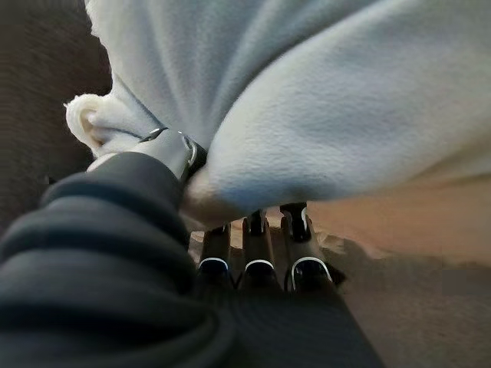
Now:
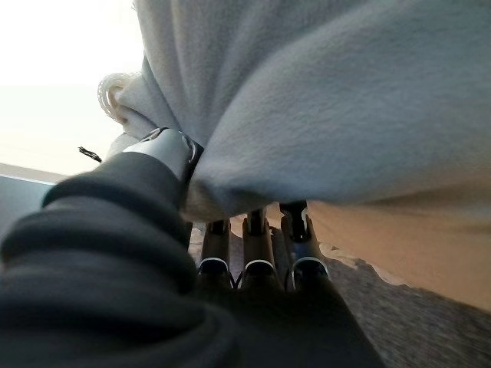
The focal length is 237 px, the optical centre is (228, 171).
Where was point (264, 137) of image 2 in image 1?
moved
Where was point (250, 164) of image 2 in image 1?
moved
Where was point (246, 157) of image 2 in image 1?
moved
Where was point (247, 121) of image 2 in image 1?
moved
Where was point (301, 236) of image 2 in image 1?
on the gripper
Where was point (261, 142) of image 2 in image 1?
moved
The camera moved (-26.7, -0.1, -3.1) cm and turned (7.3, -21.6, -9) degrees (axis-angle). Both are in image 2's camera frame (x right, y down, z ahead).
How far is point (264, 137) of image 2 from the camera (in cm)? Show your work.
Same point in image 1: it moved, so can't triangulate
Depth by eye: about 7.7 cm
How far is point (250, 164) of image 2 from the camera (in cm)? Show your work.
Same point in image 1: it moved, so can't triangulate
Depth by eye: about 7.8 cm
